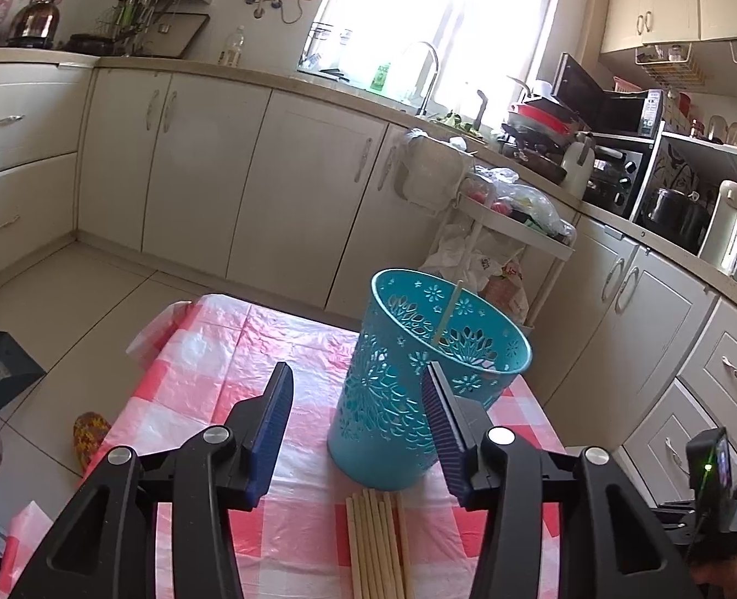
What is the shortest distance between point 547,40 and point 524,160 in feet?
3.07

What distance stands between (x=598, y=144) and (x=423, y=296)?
4.738ft

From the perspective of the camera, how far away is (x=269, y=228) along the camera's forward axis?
3.462 ft

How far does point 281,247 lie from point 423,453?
37.85 inches

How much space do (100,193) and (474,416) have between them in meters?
1.41

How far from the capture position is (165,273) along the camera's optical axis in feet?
3.72

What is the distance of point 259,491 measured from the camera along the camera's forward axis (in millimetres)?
68

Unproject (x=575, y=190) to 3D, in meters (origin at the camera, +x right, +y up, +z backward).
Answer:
(0.816, 0.415, -1.093)

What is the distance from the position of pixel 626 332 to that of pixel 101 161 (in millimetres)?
1809

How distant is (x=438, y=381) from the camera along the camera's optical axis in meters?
0.11

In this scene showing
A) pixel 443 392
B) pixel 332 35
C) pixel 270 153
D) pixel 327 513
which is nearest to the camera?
pixel 443 392

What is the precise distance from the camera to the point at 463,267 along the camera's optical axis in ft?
2.81

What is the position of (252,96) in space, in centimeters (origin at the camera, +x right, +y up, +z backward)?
(-35.0, 61.5, -85.0)

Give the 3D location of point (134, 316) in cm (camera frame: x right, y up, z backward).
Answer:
(-73.8, -6.2, -88.7)

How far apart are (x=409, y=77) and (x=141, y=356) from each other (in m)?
1.56

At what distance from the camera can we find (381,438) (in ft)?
0.76

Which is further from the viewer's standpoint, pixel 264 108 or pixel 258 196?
pixel 258 196

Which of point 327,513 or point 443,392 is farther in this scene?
point 327,513

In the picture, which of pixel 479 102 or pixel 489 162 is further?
pixel 479 102

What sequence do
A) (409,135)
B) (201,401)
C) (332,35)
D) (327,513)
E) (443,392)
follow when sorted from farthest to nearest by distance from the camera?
(332,35), (409,135), (201,401), (327,513), (443,392)

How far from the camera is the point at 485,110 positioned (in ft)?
4.28

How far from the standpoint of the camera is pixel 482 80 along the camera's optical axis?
1370 millimetres

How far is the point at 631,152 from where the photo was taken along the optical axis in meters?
0.93
